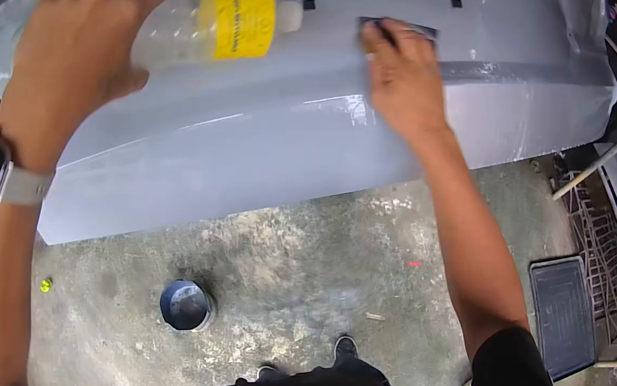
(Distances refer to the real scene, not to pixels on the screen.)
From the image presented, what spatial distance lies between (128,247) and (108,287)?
0.810ft

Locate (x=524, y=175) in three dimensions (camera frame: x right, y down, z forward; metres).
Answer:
(1.386, -0.147, 1.818)

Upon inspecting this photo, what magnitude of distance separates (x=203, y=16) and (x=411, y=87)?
0.775 ft

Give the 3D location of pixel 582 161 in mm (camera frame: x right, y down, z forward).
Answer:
(1788, -272, 1632)

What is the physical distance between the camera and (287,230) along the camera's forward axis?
166.5 centimetres

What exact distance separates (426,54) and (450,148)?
0.121m

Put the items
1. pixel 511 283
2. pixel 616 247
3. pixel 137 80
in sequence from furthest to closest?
1. pixel 616 247
2. pixel 511 283
3. pixel 137 80

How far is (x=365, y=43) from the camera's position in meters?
0.379

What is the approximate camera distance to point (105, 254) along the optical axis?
1577 mm

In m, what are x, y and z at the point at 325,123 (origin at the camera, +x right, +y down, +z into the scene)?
(0.021, -0.087, 0.413)

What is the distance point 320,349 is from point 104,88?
1463 millimetres

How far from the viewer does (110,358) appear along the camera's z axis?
1334 mm

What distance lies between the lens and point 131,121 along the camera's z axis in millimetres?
358

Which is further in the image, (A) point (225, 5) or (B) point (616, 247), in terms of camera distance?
(B) point (616, 247)

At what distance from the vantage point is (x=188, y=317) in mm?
1273

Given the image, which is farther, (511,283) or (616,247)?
(616,247)

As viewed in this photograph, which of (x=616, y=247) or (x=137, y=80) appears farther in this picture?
(x=616, y=247)

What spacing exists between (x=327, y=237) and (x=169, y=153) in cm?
129.5

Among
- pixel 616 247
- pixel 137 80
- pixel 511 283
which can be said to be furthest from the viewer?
pixel 616 247

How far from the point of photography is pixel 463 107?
43.3 centimetres

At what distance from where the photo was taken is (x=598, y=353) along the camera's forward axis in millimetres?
1309

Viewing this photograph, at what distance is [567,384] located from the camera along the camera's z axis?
4.101 ft

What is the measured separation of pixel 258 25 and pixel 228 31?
0.026 meters
